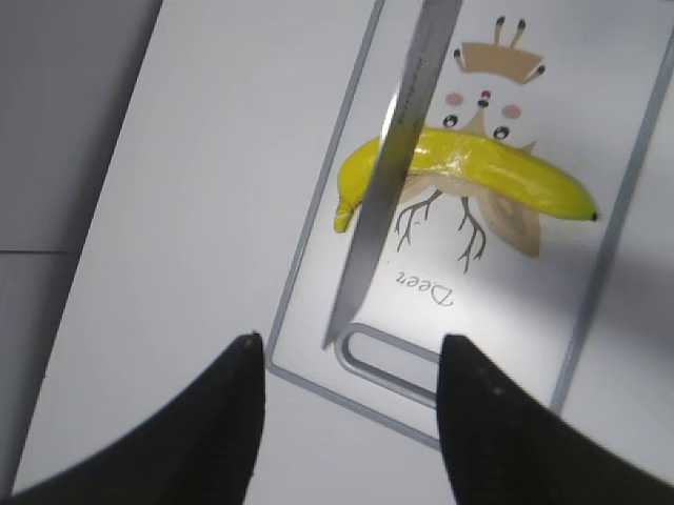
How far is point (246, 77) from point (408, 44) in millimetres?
143

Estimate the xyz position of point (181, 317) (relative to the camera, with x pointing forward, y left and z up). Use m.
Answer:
(0.468, 0.142, -0.072)

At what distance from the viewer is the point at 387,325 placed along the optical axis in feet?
1.31

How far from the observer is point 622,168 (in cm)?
34.9

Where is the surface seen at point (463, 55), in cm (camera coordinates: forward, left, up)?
(38.4, -9.2, 13.5)

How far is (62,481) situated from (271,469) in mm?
407

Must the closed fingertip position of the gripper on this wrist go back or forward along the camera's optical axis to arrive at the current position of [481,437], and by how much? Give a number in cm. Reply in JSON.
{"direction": "back", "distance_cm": 3.2}

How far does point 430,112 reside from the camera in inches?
15.39

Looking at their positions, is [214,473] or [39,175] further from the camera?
[39,175]

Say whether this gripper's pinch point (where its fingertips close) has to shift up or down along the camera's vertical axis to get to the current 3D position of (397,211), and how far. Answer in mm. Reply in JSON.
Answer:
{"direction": "up", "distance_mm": 52}

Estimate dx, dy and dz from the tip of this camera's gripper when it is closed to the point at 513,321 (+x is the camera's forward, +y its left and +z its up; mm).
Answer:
(249, -122, -27)

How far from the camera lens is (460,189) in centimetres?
38.3

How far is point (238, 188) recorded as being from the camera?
1.478 ft

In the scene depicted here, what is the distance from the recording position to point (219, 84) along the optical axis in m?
0.46

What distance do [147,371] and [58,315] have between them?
0.429ft

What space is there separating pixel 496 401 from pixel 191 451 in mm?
49

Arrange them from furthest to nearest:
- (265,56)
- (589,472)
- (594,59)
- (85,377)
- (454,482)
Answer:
(85,377) > (265,56) > (594,59) > (454,482) > (589,472)

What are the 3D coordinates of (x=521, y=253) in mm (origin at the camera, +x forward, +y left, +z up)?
(368, -129, -11)

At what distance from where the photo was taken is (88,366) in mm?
503

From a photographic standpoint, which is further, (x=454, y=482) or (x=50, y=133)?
(x=50, y=133)

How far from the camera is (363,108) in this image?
1.344ft

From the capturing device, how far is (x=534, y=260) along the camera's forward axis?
365 millimetres

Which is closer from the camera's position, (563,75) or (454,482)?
(454,482)

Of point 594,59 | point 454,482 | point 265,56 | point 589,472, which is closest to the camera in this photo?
point 589,472

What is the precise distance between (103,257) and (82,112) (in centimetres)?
13.7

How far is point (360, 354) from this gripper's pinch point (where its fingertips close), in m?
0.30

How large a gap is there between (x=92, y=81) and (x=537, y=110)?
0.39 m
